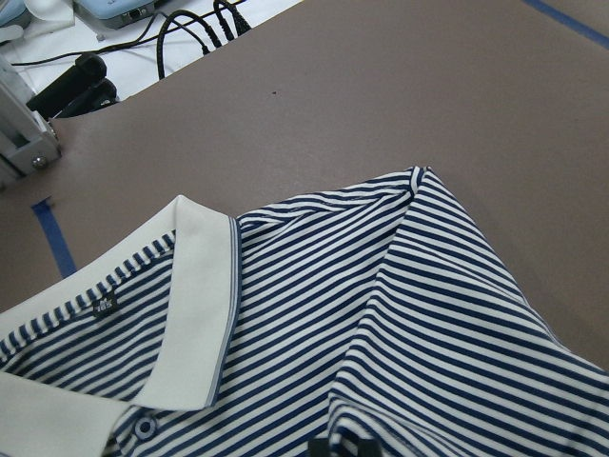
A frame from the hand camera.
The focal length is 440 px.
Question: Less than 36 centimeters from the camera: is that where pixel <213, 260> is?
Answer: Yes

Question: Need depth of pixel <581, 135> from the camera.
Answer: Approximately 28.5 centimeters

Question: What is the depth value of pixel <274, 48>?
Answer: Approximately 36.6 centimeters

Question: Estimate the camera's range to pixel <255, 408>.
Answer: Approximately 22.3 centimeters

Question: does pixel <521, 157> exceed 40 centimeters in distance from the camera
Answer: No

